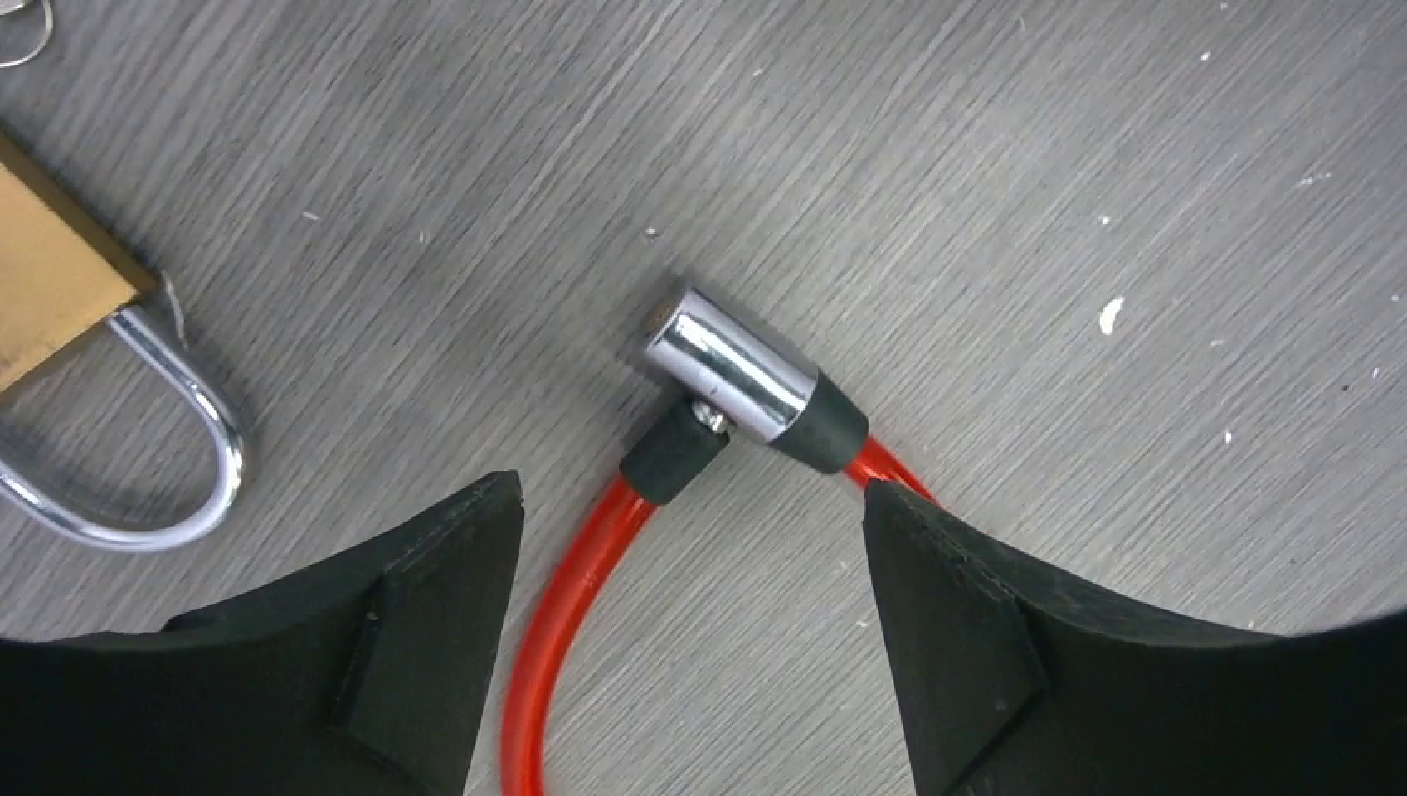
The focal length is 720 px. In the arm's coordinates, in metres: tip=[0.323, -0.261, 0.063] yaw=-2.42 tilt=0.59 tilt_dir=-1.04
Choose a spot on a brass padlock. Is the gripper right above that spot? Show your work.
Brass padlock: pixel (75, 281)
Going straight down, the gripper lands at: (674, 438)
Offset right in the picture ≈ -0.126 m
Offset up in the picture ≈ 0.042 m
Picture right, in the arm's axes = (cos(yaw), sin(yaw)) = (cos(-2.42), sin(-2.42)) = (-0.751, -0.661)
Picture up, in the arm's axes = (-sin(yaw), cos(yaw)) = (0.661, -0.751)
Move = offset right × picture right + offset up × picture up = -0.126 × (-0.751, -0.661) + 0.042 × (0.661, -0.751) = (0.122, 0.052) m
Target = tip + move = (0.323, -0.261) + (0.122, 0.052) = (0.445, -0.209) m
Distance to move = √(0.122² + 0.052²) = 0.133 m
Lined up (within 0.02 m)? 0.133 ≥ 0.02, so no
